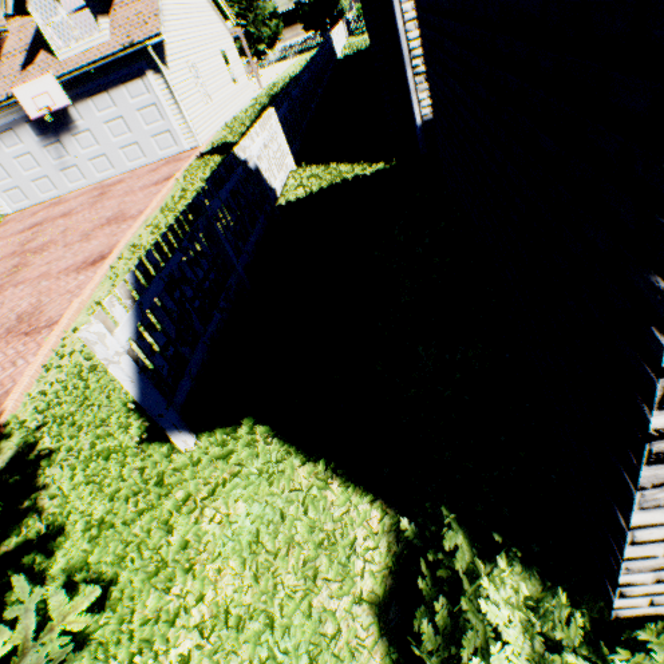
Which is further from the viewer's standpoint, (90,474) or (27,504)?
(27,504)

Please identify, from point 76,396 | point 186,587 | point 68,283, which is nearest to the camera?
point 186,587

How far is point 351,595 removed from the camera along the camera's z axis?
8.46ft

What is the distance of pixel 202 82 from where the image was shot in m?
19.3

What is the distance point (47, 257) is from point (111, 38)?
29.7 feet

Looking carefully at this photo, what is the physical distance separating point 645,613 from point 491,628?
0.68m

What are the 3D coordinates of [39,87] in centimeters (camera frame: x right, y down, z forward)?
(-1030, -854, 1665)

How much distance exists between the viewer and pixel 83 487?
15.2 feet

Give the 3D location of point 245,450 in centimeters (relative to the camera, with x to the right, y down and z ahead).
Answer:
(-75, 107, 377)

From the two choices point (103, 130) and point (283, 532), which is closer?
point (283, 532)

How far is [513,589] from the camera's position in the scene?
199 centimetres

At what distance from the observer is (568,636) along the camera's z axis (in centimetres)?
171

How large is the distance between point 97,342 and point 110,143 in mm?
17950

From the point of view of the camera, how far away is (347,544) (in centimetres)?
282

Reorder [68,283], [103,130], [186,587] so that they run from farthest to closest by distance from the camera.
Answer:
[103,130], [68,283], [186,587]

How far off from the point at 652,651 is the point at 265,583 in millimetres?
2249

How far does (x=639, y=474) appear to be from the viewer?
1.13 meters

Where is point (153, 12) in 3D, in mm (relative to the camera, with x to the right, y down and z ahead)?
(-5984, -10714, 15892)

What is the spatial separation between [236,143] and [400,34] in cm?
953

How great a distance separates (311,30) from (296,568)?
189 ft

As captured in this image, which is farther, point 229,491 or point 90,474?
point 90,474

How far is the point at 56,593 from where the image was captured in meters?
2.79

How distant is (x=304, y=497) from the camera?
122 inches
